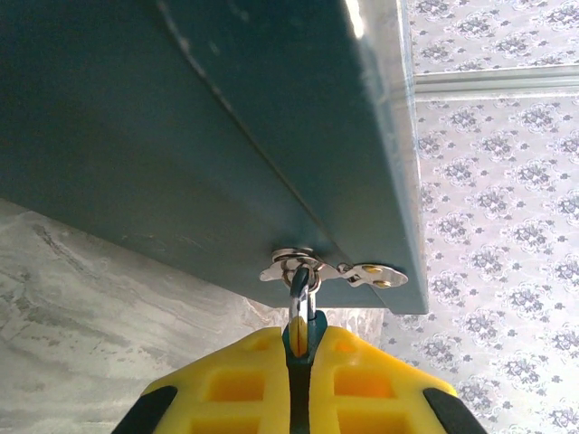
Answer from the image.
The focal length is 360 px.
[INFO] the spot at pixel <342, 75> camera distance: 0.039 m
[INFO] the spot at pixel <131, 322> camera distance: 0.130 m
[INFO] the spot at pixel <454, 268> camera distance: 0.666 m
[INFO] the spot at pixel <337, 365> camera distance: 0.071 m
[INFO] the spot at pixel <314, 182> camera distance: 0.060 m
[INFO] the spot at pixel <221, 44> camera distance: 0.038 m
